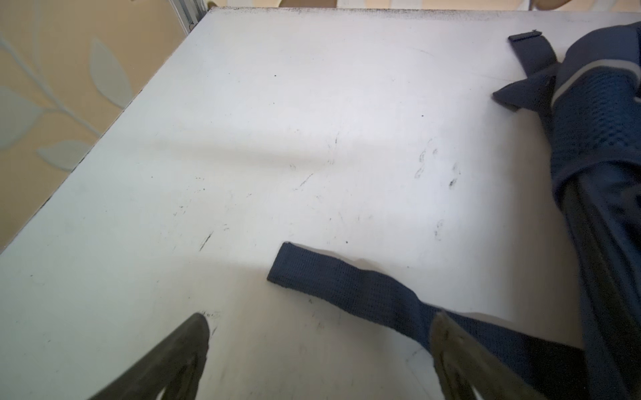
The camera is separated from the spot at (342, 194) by 169 mm.
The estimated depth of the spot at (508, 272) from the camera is 134 mm.
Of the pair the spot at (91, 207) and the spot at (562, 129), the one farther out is the spot at (91, 207).
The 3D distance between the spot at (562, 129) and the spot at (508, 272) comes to 90 mm.
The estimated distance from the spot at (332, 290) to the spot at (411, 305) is 45 mm.
